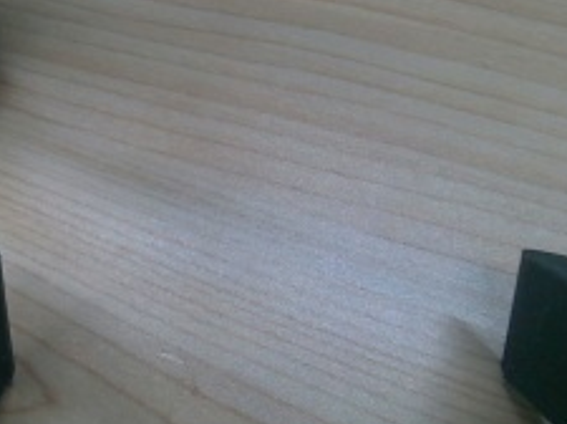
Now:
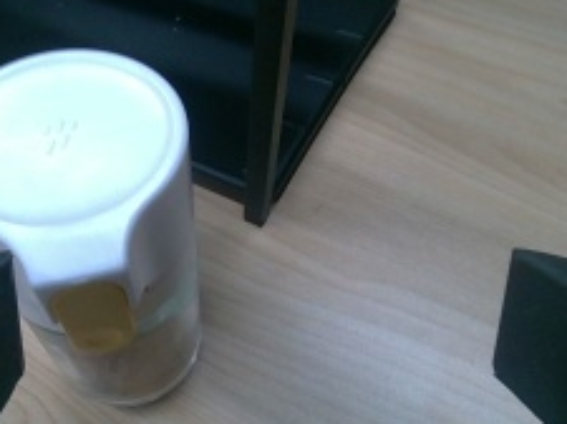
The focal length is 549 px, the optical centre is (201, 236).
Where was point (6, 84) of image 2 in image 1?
out of view
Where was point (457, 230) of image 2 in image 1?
out of view
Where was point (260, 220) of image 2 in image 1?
out of view
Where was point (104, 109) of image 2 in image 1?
out of view
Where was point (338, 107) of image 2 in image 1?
out of view
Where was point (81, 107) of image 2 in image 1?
out of view
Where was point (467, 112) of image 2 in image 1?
out of view
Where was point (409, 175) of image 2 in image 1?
out of view
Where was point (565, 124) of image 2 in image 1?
out of view
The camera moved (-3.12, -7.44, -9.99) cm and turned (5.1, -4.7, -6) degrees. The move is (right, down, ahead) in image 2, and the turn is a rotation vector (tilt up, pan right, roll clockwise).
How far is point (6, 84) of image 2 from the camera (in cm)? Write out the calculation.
Match in image 1: out of view, so can't triangulate
Depth ≈ 13.7 cm
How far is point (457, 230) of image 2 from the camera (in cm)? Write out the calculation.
Match in image 1: out of view, so can't triangulate
Depth ≈ 26.3 cm
